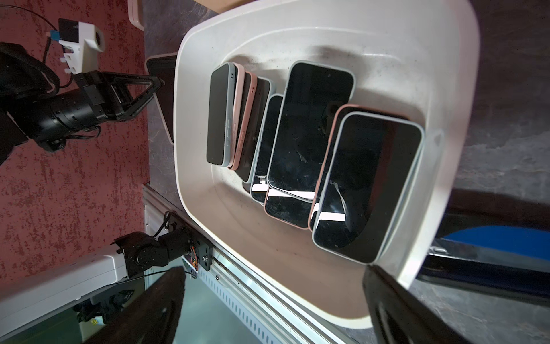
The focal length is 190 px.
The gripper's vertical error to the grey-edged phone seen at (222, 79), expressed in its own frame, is 7 centimeters up.
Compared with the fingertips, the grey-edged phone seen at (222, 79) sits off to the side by 8 centimeters to the left.
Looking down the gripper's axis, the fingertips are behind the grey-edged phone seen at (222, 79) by 27 centimeters.
